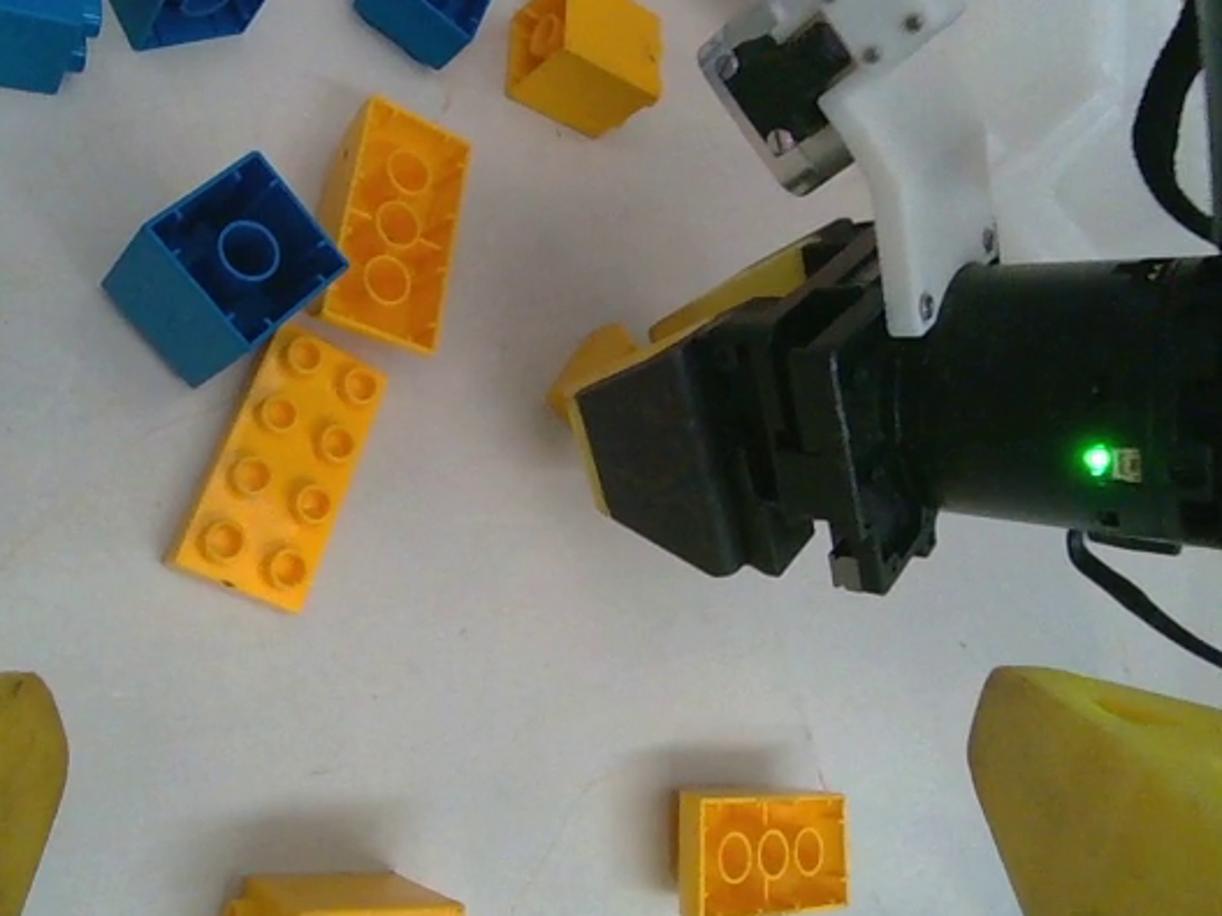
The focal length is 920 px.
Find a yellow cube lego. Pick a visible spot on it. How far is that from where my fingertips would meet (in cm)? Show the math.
Where the fingertips would meet: at (515, 718), depth ~ 9.4 cm
Yellow cube lego: at (284, 903), depth ~ 18.0 cm
Forward = object depth - fingertip depth = 18.0 - 9.4 = 8.6 cm
Right of the fingertips ~ -4.4 cm
Down from the fingertips ~ 6.9 cm
Total distance = sqrt(forward**2 + right**2 + down**2) = sqrt(8.6**2 + (-4.4)**2 + 6.9**2) = 11.9 cm
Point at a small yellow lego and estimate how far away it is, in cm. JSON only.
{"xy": [759, 854], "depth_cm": 25.7}
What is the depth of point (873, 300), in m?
0.19
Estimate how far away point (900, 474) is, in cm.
19.5
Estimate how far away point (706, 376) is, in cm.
20.1
